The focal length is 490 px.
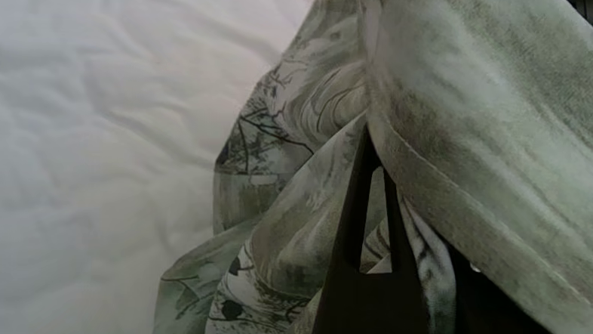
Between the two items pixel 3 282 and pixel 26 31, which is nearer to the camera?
pixel 3 282

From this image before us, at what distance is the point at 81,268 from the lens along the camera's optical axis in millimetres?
385

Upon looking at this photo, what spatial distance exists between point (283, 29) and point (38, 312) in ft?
1.247

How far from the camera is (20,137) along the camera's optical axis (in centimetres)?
42.4

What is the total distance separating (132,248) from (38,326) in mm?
76

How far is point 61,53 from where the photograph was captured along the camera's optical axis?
47.7 cm

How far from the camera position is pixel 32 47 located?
47.0 cm

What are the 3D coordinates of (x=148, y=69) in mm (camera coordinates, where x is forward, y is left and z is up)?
(498, 142, 95)

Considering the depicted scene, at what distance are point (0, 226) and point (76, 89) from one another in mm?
137

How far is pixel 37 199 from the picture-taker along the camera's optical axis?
15.80 inches

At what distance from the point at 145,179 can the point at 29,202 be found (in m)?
0.083

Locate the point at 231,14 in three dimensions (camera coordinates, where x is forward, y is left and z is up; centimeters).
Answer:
(57.2, 7.2, 17.5)

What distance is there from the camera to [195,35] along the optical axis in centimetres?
54.0

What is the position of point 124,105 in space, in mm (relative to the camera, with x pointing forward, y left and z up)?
(467, 153, 56)

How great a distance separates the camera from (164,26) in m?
0.533

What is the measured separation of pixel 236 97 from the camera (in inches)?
20.11

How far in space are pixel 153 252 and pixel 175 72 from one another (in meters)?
0.189

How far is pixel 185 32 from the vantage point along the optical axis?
53.7 centimetres

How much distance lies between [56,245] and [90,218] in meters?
0.029

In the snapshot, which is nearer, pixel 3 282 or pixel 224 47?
pixel 3 282
